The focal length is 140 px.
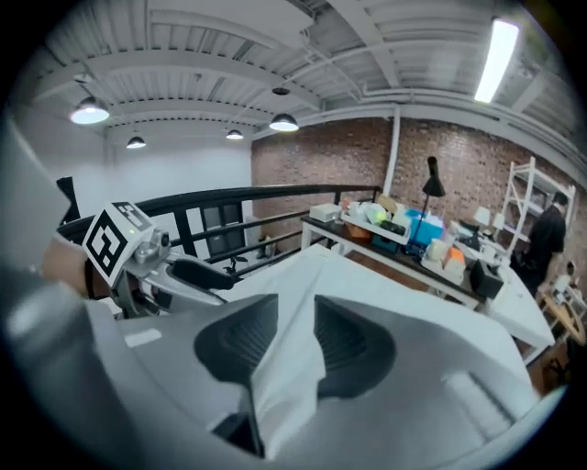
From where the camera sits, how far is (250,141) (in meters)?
5.40

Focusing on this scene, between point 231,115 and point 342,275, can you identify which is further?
point 231,115

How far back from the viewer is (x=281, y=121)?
2.02 metres

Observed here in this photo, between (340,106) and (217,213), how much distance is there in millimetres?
6118

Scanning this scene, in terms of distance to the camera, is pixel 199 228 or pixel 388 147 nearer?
pixel 388 147

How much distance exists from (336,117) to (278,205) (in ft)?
10.88

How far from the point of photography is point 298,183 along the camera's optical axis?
404.6 centimetres

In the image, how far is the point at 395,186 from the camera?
218.1 cm

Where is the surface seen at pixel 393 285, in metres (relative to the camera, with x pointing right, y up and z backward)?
(0.340, -0.196, -0.403)

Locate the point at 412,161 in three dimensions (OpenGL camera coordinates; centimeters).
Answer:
(205.3, 118.4, -184.9)

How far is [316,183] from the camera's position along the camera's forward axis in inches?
139.54

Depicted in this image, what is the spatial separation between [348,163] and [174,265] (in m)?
3.31

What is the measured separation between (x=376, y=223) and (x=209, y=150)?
6.09 m

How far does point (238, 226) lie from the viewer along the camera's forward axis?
828 mm

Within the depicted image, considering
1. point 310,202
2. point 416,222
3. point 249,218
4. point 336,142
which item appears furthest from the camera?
point 249,218

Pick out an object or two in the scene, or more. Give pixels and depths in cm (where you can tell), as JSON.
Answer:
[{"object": "brick wall", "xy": [321, 165], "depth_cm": 331.2}, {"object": "white shelf rack", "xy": [526, 197]}, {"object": "fluorescent tube", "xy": [496, 55]}, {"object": "black desk lamp", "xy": [431, 188]}]

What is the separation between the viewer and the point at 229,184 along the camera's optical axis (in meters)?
5.57

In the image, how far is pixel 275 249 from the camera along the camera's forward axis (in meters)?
5.55
